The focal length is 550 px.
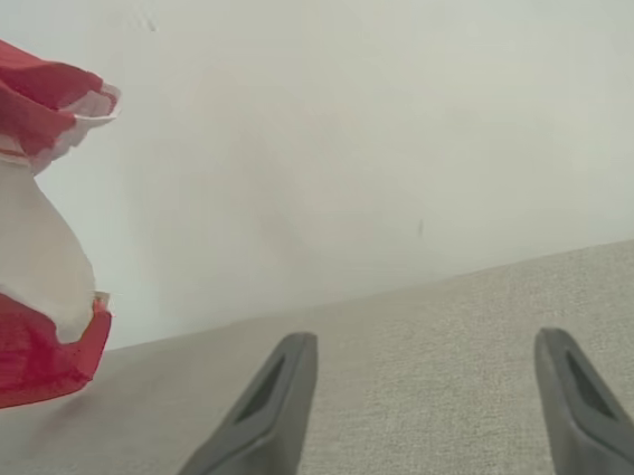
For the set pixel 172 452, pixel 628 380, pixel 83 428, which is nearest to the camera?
pixel 628 380

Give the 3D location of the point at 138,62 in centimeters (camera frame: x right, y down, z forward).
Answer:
(-16.5, -16.5, 61.1)

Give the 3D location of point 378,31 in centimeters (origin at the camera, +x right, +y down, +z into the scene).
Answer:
(5.8, -18.3, 52.5)

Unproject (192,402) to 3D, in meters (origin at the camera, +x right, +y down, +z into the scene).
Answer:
(-0.078, 0.105, 0.360)

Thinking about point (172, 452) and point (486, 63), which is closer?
point (172, 452)

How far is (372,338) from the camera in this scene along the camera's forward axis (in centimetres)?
35.4

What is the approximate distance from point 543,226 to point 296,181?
0.26 m

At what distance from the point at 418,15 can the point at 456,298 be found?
0.902 ft

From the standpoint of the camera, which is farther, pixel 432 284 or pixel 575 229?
pixel 575 229

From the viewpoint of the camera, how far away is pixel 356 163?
0.57 meters

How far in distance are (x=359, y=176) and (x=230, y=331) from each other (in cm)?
20.7

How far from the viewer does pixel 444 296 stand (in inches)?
14.87

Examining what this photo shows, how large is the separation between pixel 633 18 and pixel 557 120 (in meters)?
0.10

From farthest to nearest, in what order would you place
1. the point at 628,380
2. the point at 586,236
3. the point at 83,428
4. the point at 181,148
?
the point at 181,148
the point at 586,236
the point at 83,428
the point at 628,380

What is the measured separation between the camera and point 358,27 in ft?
1.74

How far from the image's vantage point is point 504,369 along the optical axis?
0.26 m

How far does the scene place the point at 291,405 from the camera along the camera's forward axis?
0.303 ft

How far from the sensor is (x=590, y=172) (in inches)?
19.53

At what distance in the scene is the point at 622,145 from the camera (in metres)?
0.48

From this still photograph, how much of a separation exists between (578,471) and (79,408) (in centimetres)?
41.4

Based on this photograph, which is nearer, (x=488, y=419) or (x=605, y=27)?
(x=488, y=419)

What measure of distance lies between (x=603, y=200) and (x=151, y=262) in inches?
19.80

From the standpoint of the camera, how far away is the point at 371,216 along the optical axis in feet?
1.92
